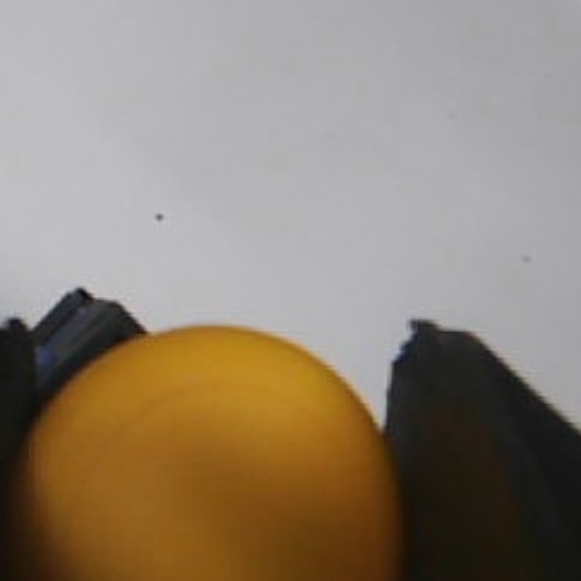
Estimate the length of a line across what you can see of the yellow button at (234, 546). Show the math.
Real size ~ 3.6 cm
Opposite edges: (6, 546), (399, 546)
Size in pixels = 399 - 6 = 393 px
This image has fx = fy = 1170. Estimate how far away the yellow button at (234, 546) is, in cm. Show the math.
Depth = focal length * real size / size in pixels = 1170 * 3.6 / 393 = 10.7 cm
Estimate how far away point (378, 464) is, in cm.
11.1
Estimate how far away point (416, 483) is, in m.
0.114
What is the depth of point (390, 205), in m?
0.289
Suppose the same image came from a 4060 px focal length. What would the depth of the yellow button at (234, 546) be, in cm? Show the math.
Depth = focal length * real size / size in pixels = 4060 * 3.6 / 393 = 37.2 cm
